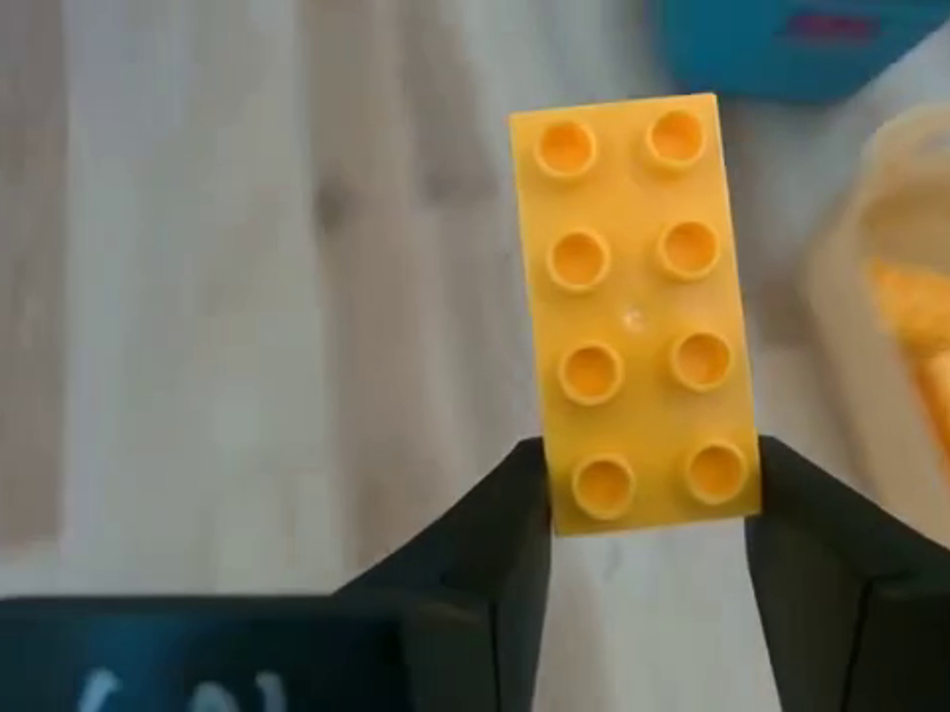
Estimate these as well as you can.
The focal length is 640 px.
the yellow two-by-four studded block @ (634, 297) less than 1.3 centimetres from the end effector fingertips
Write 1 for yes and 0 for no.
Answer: 0
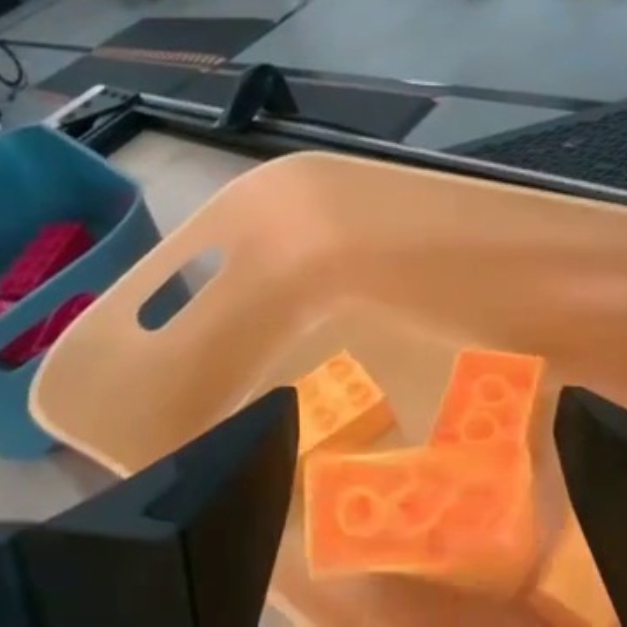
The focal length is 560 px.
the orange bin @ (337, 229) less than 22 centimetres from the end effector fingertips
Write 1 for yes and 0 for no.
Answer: 1
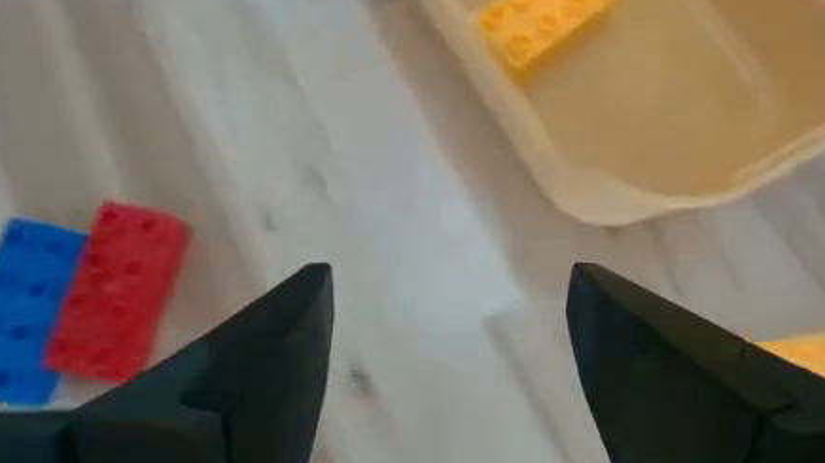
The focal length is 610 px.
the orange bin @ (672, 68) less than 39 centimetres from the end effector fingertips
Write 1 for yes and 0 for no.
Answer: 1
